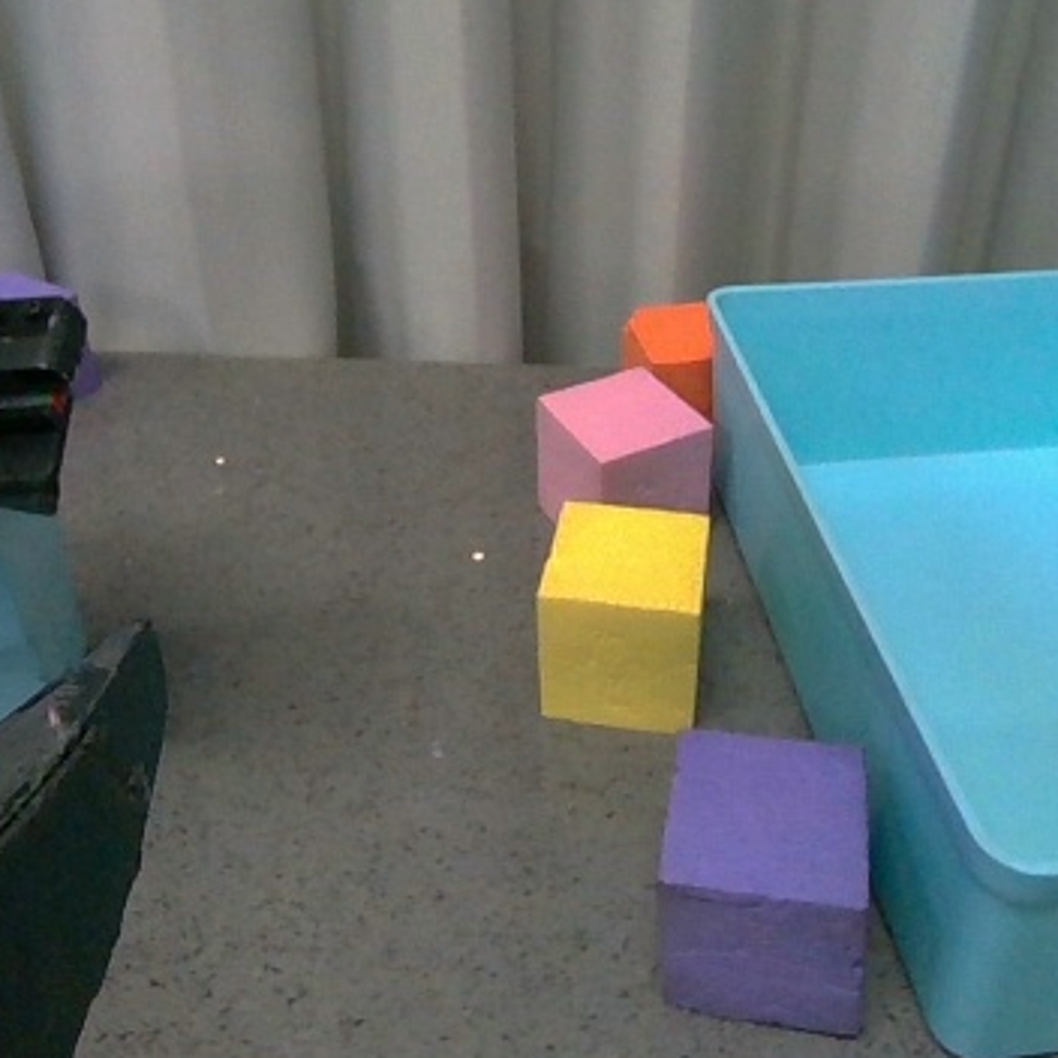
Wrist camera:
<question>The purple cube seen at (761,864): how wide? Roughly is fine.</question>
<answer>6 cm</answer>
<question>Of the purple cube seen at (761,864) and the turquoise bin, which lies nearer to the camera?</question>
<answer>The purple cube</answer>
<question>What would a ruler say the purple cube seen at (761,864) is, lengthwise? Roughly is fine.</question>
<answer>8 cm</answer>
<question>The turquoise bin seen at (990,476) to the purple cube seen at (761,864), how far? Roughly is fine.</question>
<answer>32 cm</answer>
